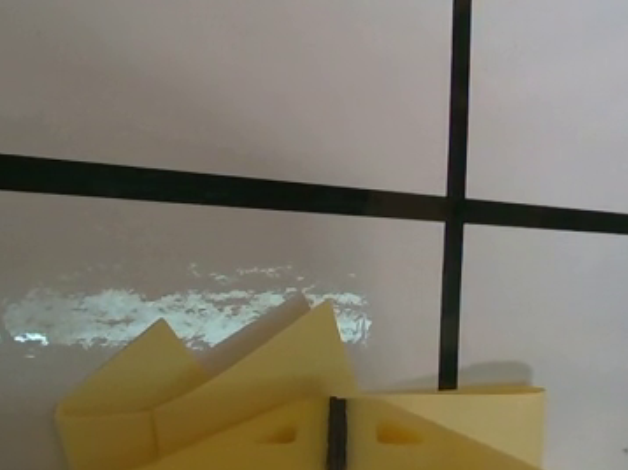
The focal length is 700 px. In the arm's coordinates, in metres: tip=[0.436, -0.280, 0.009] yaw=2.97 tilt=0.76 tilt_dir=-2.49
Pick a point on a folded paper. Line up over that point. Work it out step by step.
Folded paper: pixel (228, 372)
Where the gripper would land: (324, 426)
Offset right in the image ~ -0.015 m
Offset up in the image ~ 0.009 m
Image right, in the arm's axes = (cos(yaw), sin(yaw)) = (cos(2.97), sin(2.97)) = (-0.985, 0.171)
Image up, in the arm's axes = (-sin(yaw), cos(yaw)) = (-0.171, -0.985)
Move = offset right * image right + offset up * image up = -0.015 * (-0.985, 0.171) + 0.009 * (-0.171, -0.985) = (0.013, -0.011) m
Target = tip + move = (0.436, -0.280) + (0.013, -0.011) = (0.449, -0.291) m
Length of the move = sqrt(0.013**2 + (-0.011)**2) = 0.017 m
Lined up already (within 0.02 m)? 0.017 < 0.02, so yes
